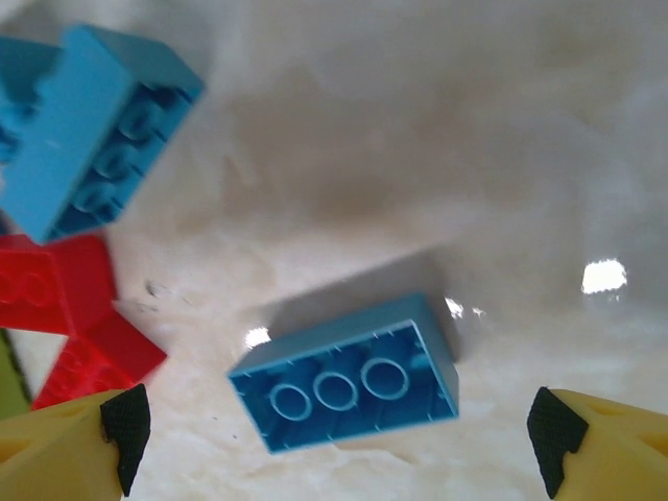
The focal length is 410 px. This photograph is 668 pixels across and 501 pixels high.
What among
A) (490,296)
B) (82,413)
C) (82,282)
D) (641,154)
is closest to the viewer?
(82,413)

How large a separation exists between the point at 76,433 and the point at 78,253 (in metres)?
0.091

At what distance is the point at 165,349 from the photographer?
0.538ft

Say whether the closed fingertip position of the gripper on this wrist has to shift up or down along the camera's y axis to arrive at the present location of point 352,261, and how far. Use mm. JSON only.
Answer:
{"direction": "up", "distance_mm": 33}

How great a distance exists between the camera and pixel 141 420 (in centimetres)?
9.2

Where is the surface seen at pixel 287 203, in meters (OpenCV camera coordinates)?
(-0.015, -0.016, 0.130)

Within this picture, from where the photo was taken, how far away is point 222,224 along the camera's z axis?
139 mm

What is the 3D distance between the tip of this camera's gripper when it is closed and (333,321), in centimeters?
4.4

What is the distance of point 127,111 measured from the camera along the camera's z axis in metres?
0.109

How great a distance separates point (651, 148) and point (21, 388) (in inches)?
10.22

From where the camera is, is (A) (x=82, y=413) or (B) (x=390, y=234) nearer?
(A) (x=82, y=413)

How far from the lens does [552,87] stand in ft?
0.331

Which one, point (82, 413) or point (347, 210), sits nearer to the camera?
point (82, 413)

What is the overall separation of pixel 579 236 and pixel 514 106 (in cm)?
3.9

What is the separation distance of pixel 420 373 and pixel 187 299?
88 mm

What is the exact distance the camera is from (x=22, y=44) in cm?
11.7

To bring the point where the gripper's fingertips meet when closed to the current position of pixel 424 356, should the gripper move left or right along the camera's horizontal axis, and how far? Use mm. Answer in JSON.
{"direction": "right", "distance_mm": 26}

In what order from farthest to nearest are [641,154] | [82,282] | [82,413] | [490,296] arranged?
[82,282] > [490,296] > [641,154] > [82,413]

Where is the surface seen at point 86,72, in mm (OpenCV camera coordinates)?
(-61, -45, 100)

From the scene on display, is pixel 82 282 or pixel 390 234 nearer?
pixel 390 234

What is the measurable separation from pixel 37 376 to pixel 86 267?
0.286ft

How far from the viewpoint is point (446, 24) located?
10.3cm

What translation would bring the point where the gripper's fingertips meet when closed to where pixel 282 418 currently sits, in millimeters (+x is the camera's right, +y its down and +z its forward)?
(-18, 20, 46)

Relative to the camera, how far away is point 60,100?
4.11 inches

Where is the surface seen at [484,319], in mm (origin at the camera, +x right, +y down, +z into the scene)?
(46, 20, 124)

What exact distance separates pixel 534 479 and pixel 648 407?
0.144ft

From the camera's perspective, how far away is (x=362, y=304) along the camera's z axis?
0.439 ft
